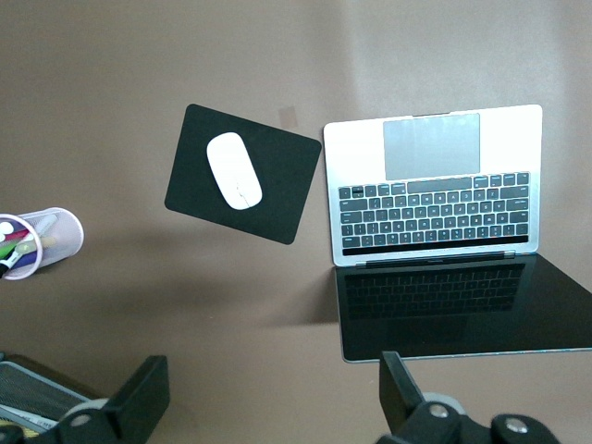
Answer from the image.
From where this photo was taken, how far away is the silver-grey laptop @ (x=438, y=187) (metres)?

0.514 metres

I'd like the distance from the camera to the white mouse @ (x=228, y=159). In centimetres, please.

51.0 centimetres

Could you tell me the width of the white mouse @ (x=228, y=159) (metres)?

0.057 metres

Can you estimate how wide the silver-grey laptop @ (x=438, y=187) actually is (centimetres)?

21.0 centimetres

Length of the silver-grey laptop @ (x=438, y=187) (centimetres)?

29.9 centimetres

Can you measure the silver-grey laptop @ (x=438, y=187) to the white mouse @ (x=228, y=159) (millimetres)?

303 millimetres

